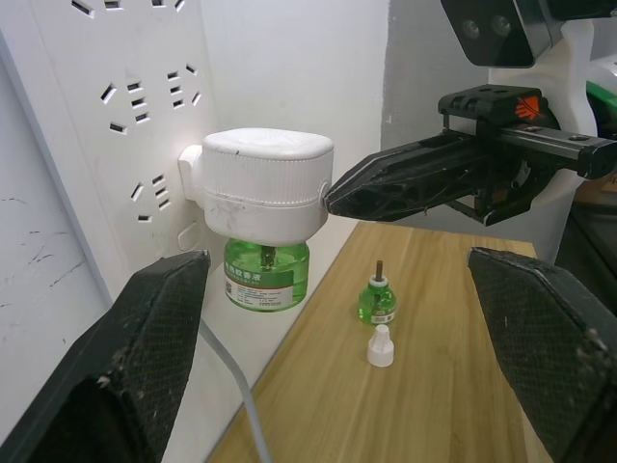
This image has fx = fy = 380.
> Which side of the white cap seen at 380,354 is the inner side, facing the small green bottle seen at 266,277, in the image, right or left?
A. left
B. right
A
> If the gripper traveled in a straight line from the camera to each object, which trip would be longer, the small green bottle seen at 266,277 or the white cap seen at 380,354?
A. the small green bottle
B. the white cap
B
